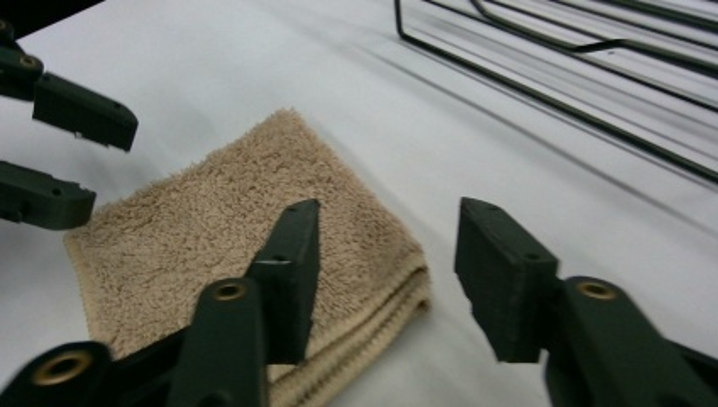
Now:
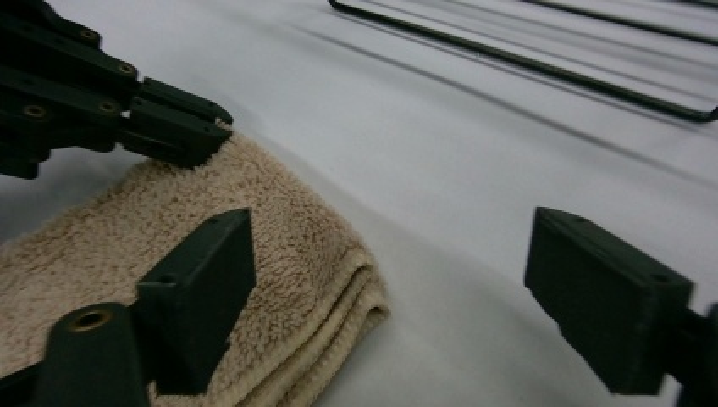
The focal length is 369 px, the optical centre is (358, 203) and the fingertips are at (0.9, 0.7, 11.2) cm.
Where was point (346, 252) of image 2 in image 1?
[408, 254]
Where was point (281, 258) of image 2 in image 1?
[346, 251]
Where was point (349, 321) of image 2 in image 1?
[401, 310]
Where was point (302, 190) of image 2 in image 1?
[370, 196]
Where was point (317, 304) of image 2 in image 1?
[374, 294]
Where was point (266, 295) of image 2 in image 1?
[331, 280]
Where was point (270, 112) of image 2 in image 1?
[338, 122]
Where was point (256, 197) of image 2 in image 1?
[325, 195]
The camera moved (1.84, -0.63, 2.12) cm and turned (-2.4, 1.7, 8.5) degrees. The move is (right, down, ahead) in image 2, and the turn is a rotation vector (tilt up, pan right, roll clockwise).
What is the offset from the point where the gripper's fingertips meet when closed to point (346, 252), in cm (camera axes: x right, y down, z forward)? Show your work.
Match in image 1: (408, 254)
Lens distortion: small
Without the rotation = (408, 254) rotated by (2.4, -1.7, -8.5) degrees = (403, 231)
Parallax in x = 403 - 346 = 57 px
Pixels from centre = 403 - 358 = 45 px
Depth = (focal length * move right - pixels from centre * move ahead) / parallax = (369 * 1.84 - 45 * 2.12) / 57 = (678.96 - 95.4) / 57 = 583.56 / 57 = 10.2 cm
Right of the camera = (x - centre x) * depth / focal length = (346 - 358) * 10.2 / 369 = -0.3 cm
Down from the camera = (y - centre y) * depth / focal length = (252 - 203) * 10.2 / 369 = 1.4 cm
Offset = (right, down, depth) - fingertips = (-0.3, 1.4, 10.2) - (0.9, 0.7, 11.2) = (-1.2, 0.7, -1.0) cm
Between the fingers? yes
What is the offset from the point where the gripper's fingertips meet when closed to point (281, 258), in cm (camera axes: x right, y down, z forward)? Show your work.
Match in image 1: (346, 251)
Lens distortion: small
Without the rotation = (346, 251) rotated by (2.4, -1.7, -8.5) degrees = (341, 238)
Parallax in x = 341 - 281 = 60 px
Pixels from centre = 341 - 358 = -17 px
Depth = (focal length * move right - pixels from centre * move ahead) / parallax = (369 * 1.84 - (-17) * 2.12) / 60 = (678.96 - (-36.04)) / 60 = 715 / 60 = 11.9 cm
Right of the camera = (x - centre x) * depth / focal length = (281 - 358) * 11.9 / 369 = -2.5 cm
Down from the camera = (y - centre y) * depth / focal length = (258 - 203) * 11.9 / 369 = 1.8 cm
Offset = (right, down, depth) - fingertips = (-2.5, 1.8, 11.9) - (0.9, 0.7, 11.2) = (-3.4, 1.1, 0.7) cm
Between the fingers? maybe
